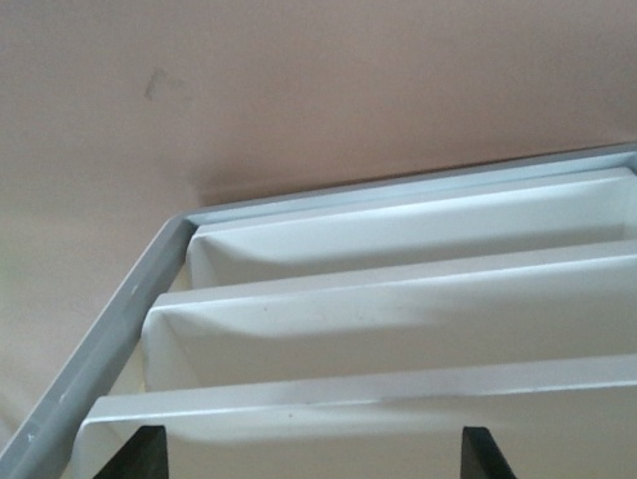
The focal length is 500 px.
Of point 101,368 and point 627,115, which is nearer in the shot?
point 101,368

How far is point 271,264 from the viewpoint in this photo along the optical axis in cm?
30.4

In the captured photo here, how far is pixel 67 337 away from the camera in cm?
42.2

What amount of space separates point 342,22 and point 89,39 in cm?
13.7

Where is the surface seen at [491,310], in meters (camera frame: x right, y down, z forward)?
(0.081, 0.033, 0.228)

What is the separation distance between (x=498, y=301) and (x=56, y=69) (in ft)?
0.883

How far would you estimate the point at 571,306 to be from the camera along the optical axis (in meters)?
0.219

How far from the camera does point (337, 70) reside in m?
0.268

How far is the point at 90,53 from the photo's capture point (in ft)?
0.930

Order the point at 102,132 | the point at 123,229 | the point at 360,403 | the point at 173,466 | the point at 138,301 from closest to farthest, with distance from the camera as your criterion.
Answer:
the point at 360,403
the point at 173,466
the point at 138,301
the point at 102,132
the point at 123,229

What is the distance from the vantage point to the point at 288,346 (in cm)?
25.6

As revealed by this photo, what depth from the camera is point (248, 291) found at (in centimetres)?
25.1

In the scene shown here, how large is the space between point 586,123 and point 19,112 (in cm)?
32.5

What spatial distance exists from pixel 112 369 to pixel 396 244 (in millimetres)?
162

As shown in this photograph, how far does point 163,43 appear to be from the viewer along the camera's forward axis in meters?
0.275

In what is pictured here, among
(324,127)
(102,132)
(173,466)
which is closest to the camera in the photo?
(173,466)

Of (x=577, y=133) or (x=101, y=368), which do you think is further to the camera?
(x=577, y=133)

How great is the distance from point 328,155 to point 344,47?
0.061m

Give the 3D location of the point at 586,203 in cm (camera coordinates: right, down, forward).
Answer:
(14.2, -1.9, 25.8)

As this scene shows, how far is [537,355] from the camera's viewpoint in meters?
0.236

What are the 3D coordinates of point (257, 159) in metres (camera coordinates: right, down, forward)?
(-0.036, -0.047, 0.304)

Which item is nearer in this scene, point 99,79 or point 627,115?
point 627,115

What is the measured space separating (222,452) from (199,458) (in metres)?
0.012
